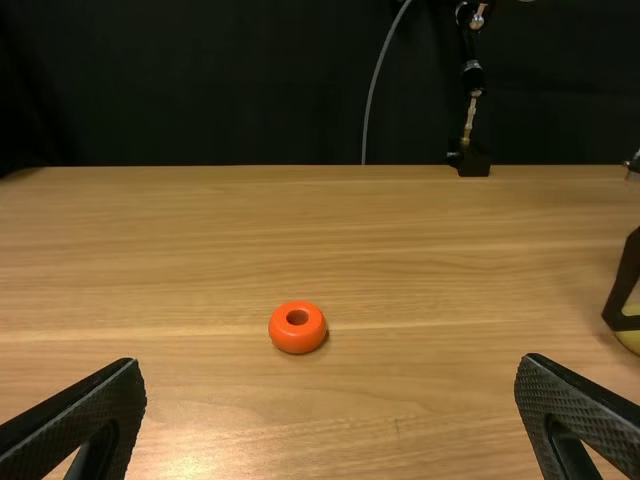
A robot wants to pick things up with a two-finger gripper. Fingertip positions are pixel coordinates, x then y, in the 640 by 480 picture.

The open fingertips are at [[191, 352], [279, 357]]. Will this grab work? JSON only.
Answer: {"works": false, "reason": "misses"}

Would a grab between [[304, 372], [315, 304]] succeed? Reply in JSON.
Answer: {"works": true}

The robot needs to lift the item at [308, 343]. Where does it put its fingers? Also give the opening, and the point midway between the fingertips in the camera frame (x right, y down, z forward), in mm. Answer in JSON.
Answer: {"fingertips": [[255, 335], [338, 332]], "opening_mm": 63, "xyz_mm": [-20, 73, 299]}

